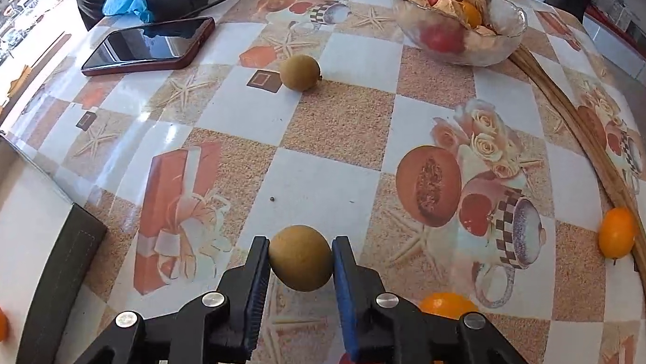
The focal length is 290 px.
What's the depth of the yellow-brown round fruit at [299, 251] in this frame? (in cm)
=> 10.8 centimetres.
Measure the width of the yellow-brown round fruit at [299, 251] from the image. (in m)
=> 0.025 metres.
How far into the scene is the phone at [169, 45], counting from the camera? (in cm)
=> 24.2 centimetres.
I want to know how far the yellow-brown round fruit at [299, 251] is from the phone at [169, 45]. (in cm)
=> 23.9 centimetres.
